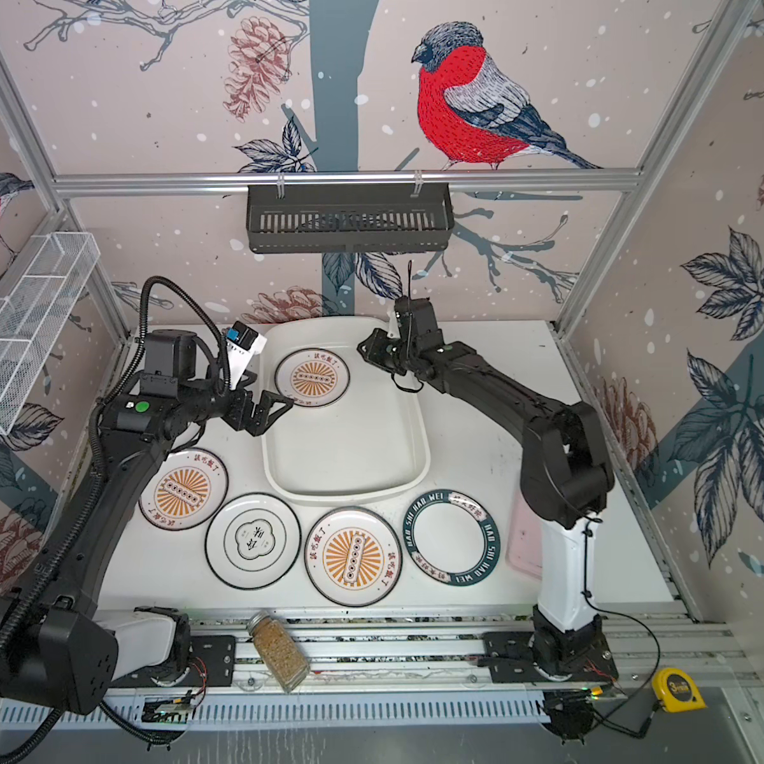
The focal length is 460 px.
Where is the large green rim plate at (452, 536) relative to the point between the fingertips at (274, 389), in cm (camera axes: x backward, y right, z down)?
-11.4, 32.5, 28.2
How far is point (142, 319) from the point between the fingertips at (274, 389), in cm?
25.0
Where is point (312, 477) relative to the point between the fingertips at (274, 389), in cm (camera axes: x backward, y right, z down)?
-18.5, 6.1, 18.8
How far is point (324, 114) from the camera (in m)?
0.878
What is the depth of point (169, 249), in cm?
108.9
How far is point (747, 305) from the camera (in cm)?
70.9
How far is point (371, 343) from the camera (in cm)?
86.7
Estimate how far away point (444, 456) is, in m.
1.023
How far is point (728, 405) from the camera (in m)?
0.748
